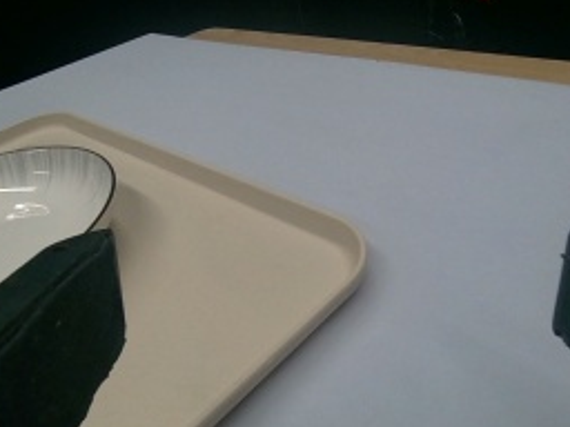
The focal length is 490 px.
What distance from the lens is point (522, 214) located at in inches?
9.41

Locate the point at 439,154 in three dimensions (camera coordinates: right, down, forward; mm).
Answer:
(96, -37, 299)

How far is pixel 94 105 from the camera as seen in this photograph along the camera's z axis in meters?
0.484

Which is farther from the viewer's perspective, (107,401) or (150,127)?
(150,127)

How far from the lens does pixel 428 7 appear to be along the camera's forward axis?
1.577 m

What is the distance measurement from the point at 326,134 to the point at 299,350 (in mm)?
190

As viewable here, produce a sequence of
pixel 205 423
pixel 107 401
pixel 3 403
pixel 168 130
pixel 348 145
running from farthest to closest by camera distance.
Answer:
pixel 168 130
pixel 348 145
pixel 107 401
pixel 205 423
pixel 3 403

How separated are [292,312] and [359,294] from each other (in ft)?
0.102

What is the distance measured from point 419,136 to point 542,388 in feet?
0.629

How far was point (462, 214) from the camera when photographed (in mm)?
248

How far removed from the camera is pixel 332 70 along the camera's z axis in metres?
0.449

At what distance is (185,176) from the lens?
0.322 meters

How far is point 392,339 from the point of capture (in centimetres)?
19.3

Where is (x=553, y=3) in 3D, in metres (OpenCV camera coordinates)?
(0.846, -0.663, 1.501)

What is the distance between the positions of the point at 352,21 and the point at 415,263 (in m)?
1.477

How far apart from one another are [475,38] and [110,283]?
79.22 inches

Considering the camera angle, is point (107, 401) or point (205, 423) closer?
point (205, 423)

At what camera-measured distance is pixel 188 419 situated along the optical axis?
17.5cm

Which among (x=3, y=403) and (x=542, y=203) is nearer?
(x=3, y=403)

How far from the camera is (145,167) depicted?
348 millimetres

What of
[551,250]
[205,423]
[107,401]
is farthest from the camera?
[551,250]

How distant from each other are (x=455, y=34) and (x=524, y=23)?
23.5 cm

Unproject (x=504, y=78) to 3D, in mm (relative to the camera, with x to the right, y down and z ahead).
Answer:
(169, -104, 368)
